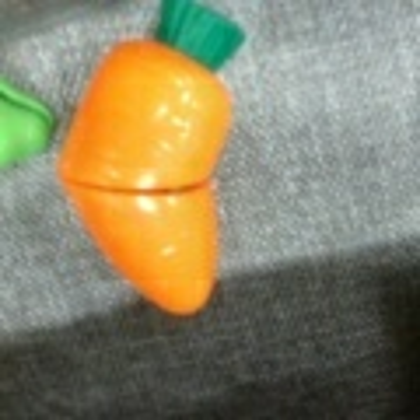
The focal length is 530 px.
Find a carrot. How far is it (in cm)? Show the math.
Position in the image: (152, 124)
Edges: (69, 143), (215, 161)
Apparent size = √((215 − 69)² + (161 − 143)²) = 147 px
Actual size ≈ 3.4 cm
Distance = focal length × actual size / apparent size = 530 × 3.4 / 147 = 12.3 cm
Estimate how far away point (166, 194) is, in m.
0.121
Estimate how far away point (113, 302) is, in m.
0.159
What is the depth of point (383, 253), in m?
0.159
